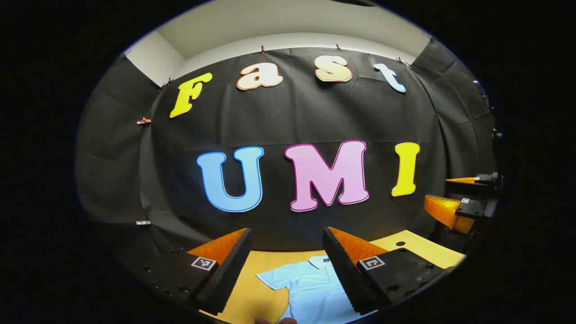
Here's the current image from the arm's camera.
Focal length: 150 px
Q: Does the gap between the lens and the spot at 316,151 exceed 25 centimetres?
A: yes
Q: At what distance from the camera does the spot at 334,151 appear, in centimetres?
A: 59 centimetres
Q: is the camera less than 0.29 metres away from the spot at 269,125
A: no
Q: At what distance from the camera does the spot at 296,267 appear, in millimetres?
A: 510 millimetres
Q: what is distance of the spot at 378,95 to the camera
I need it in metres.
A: 0.55 metres
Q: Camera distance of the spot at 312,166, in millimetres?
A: 593 millimetres
